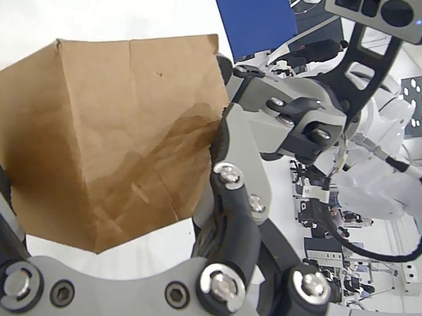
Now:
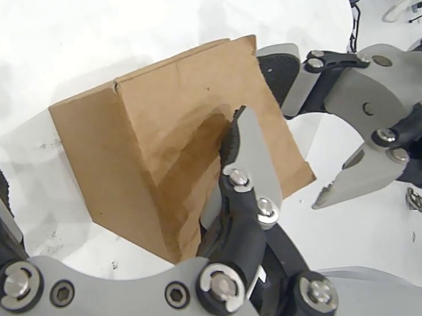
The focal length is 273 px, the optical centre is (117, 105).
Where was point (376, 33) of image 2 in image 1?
hidden
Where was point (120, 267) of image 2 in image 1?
hidden
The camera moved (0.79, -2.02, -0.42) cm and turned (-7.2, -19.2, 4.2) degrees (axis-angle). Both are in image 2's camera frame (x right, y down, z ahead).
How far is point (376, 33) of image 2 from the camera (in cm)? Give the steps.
Same point in image 1: hidden, so can't triangulate
Estimated depth ≈ 282.1 cm
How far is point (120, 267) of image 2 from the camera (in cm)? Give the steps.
Same point in image 1: hidden, so can't triangulate
Estimated depth ≈ 17.9 cm
